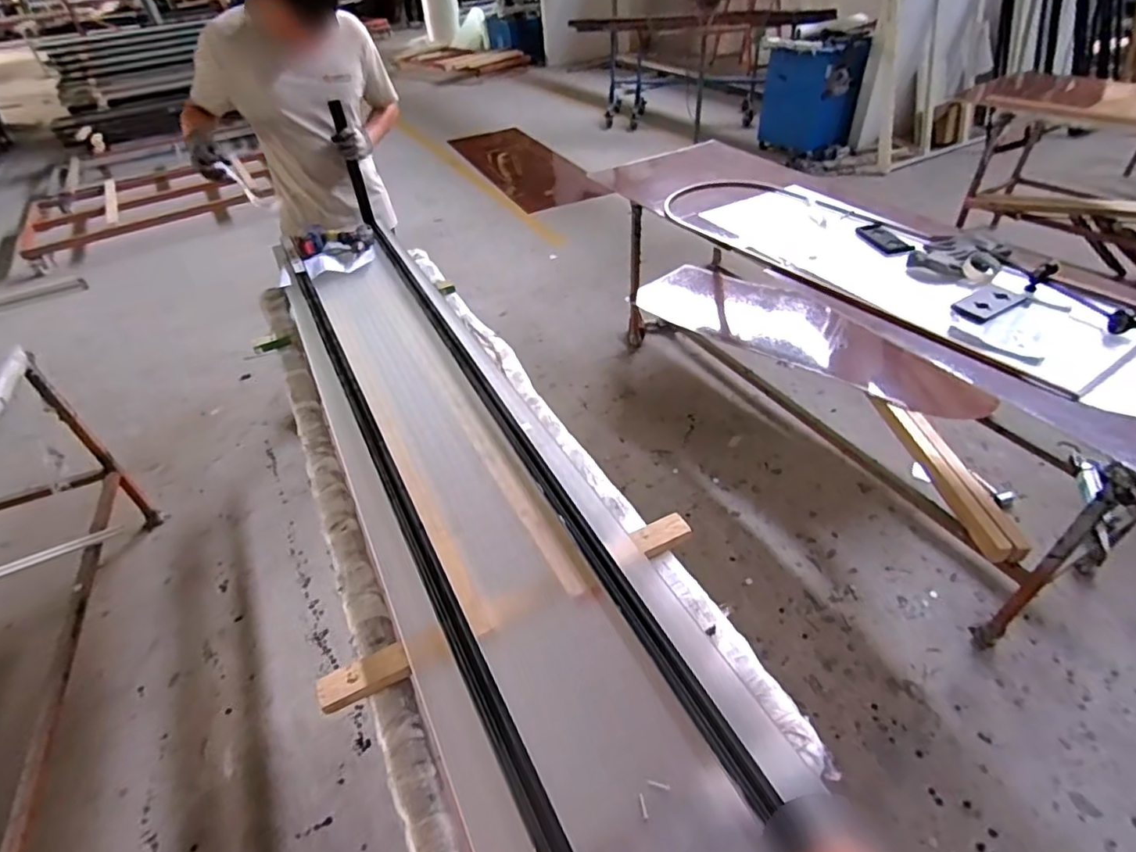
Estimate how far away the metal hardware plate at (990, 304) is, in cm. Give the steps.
Endpoints: (951, 308), (1029, 294)
Physical size ~ 20.8 cm
Size in pixels = sqrt((1029 - 951)**2 + (308 - 294)**2) = 79 px
Focal length ~ 570 px
Depth = focal length * physical size / size in pixels = 570 * 20.8 / 79 = 150.1 cm
